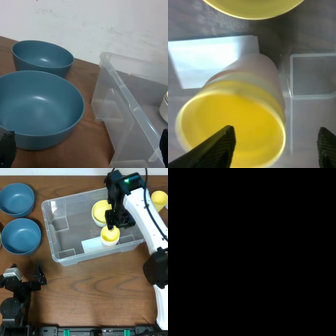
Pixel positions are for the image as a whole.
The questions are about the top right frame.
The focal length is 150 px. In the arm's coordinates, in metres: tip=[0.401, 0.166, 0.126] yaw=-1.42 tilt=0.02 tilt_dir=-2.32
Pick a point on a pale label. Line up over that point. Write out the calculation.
Pale label: at (206, 59)
Where the gripper would land: (274, 69)
Error right in the picture: about -0.094 m
Error up in the picture: about 0.012 m
Picture right, in the arm's axes = (cos(yaw), sin(yaw)) = (cos(-1.42), sin(-1.42)) = (0.150, -0.989)
Picture up, in the arm's axes = (-sin(yaw), cos(yaw)) = (0.989, 0.150)
Move = error right * picture right + error up * picture up = -0.094 * (0.150, -0.989) + 0.012 * (0.989, 0.150) = (-0.002, 0.095) m
Target = tip + move = (0.401, 0.166) + (-0.002, 0.095) = (0.399, 0.261) m
Distance to move = sqrt((-0.002)^2 + 0.095^2) = 0.095 m
Lined up to begin with (within 0.02 m)? 0.095 >= 0.02, so no
